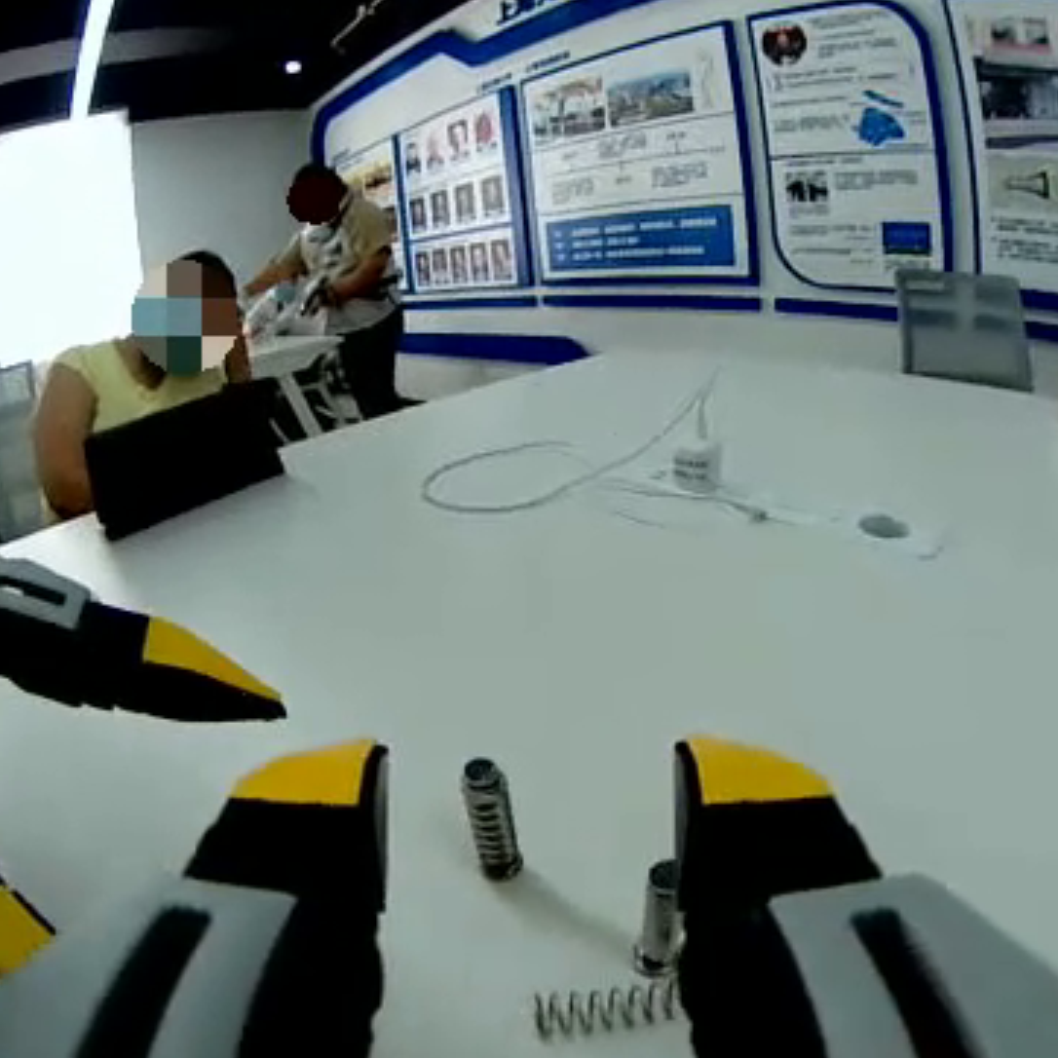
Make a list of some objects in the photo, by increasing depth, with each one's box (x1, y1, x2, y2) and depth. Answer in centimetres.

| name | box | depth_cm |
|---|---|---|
| silver metal cylinder | [634, 859, 681, 976] | 14.0 |
| silver metal cylinder | [462, 757, 523, 880] | 17.5 |
| white power adapter | [672, 403, 722, 494] | 50.2 |
| black laptop | [85, 383, 283, 541] | 56.6 |
| gray office chair | [897, 269, 1035, 392] | 142.8 |

